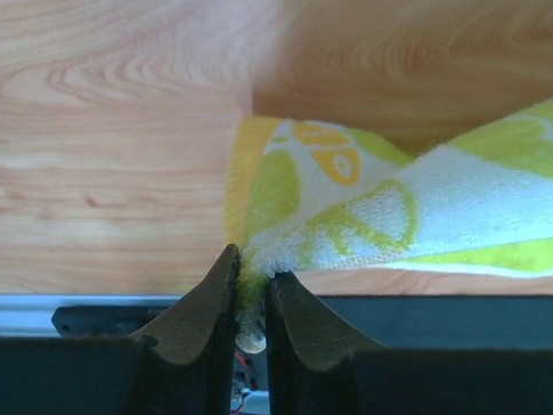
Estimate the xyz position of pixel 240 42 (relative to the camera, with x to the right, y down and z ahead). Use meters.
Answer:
(-0.017, -0.077, 0.205)

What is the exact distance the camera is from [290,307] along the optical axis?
0.305ft

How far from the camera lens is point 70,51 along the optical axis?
0.213 meters

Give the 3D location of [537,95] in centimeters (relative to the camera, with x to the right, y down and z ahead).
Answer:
(12.3, -5.3, 21.2)

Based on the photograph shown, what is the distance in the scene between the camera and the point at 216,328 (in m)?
0.080

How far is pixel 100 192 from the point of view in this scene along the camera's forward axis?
269 mm

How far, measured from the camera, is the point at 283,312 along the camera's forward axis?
0.090m

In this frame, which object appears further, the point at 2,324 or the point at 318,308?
the point at 2,324

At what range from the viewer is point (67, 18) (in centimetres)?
20.3

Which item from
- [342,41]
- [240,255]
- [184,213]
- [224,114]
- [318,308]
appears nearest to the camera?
[318,308]

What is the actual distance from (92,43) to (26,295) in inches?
8.85

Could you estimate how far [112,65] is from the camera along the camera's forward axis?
21.6cm

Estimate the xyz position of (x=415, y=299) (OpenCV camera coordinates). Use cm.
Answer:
(9.4, 6.2, 30.6)

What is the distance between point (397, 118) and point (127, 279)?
0.217 m

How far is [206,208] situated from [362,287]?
0.119m

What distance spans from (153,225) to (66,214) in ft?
0.191

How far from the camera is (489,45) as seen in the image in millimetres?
199

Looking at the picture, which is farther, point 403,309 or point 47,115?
point 403,309

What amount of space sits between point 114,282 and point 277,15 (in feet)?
0.733

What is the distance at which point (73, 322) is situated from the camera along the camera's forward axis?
349 millimetres

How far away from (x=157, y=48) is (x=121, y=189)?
0.095 m

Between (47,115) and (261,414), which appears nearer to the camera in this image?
(47,115)

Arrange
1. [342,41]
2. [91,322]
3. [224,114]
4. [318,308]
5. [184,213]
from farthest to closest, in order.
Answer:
1. [91,322]
2. [184,213]
3. [224,114]
4. [342,41]
5. [318,308]
